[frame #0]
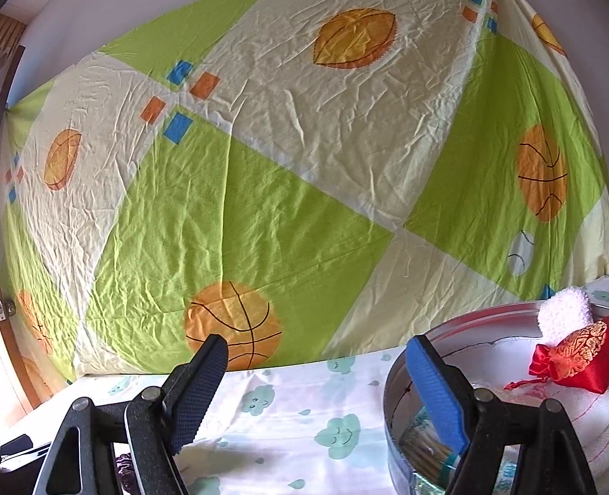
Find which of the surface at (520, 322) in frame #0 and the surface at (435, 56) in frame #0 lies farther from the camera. The surface at (435, 56) in frame #0
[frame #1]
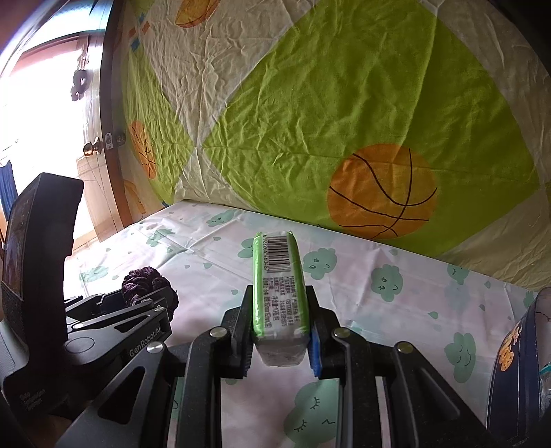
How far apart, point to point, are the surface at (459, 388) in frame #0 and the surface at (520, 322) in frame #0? 27.7 centimetres
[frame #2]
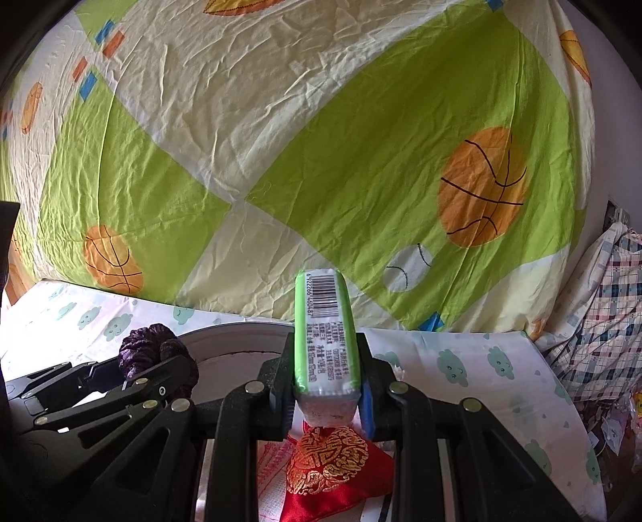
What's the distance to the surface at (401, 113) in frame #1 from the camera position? 17.4 centimetres
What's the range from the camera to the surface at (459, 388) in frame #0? 6.9 centimetres
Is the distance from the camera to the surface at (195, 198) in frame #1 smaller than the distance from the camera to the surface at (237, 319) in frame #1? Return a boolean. False
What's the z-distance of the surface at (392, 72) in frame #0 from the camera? 30.6 centimetres
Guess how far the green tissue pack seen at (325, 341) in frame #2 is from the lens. 9.6 centimetres
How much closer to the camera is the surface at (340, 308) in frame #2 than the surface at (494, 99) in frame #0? 20.0 centimetres
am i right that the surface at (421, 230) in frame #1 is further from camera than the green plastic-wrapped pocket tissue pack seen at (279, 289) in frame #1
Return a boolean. True
